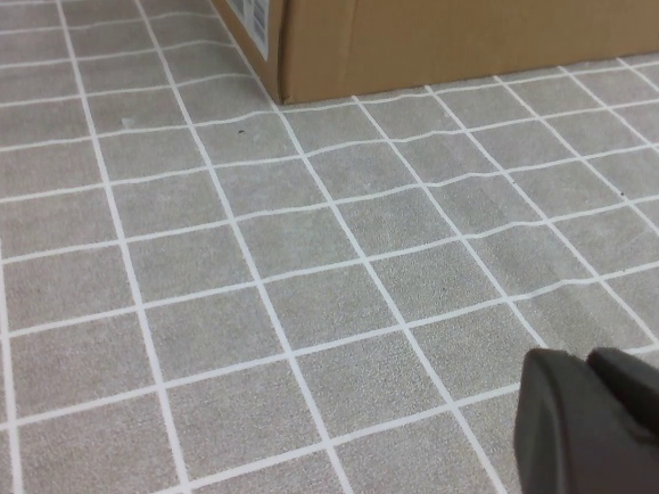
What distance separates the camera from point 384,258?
0.986 ft

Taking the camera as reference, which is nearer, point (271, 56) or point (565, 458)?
point (565, 458)

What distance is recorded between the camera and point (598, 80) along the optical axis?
0.44 metres

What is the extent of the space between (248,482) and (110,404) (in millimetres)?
56

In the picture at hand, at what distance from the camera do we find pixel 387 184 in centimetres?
33.9

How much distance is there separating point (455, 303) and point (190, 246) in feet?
0.38

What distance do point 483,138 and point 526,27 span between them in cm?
8.3

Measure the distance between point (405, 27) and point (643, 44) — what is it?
0.606 ft

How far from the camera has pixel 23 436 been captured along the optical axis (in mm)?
224

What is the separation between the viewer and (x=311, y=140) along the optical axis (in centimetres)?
36.0

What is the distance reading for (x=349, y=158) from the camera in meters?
0.35

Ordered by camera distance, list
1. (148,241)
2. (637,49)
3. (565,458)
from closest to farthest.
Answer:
(565,458) → (148,241) → (637,49)

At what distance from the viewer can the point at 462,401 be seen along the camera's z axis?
25.1cm

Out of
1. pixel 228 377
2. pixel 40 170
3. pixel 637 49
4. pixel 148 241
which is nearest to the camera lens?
pixel 228 377

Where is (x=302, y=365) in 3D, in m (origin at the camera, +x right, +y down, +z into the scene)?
(-0.010, 0.044, 0.255)

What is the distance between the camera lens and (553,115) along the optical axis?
401 millimetres

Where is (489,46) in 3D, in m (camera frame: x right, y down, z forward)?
(0.093, -0.117, 0.410)

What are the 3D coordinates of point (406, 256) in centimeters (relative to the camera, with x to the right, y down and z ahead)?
(3.4, 0.4, 30.3)

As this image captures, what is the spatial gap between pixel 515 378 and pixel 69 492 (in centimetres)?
15.9

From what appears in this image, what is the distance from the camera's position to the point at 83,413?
23.2 centimetres

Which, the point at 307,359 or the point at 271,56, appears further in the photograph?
the point at 271,56

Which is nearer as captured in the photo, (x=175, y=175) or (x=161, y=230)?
(x=161, y=230)

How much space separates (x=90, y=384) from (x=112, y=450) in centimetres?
2.8
